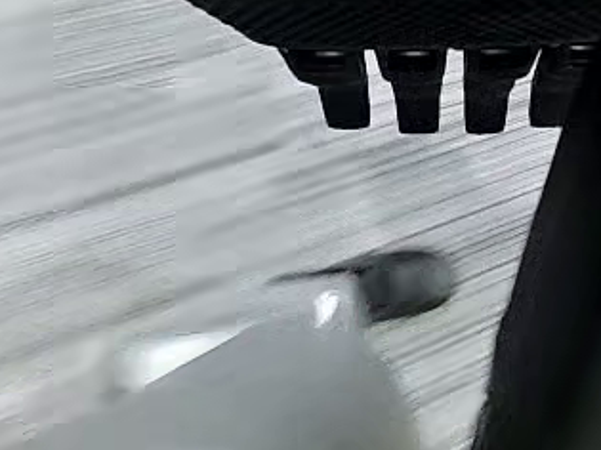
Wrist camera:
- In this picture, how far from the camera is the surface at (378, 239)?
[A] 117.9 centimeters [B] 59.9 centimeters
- B
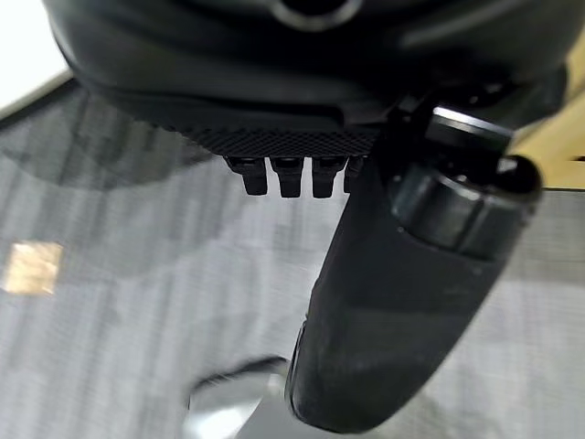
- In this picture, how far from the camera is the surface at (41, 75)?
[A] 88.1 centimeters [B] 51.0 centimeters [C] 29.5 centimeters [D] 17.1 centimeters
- C
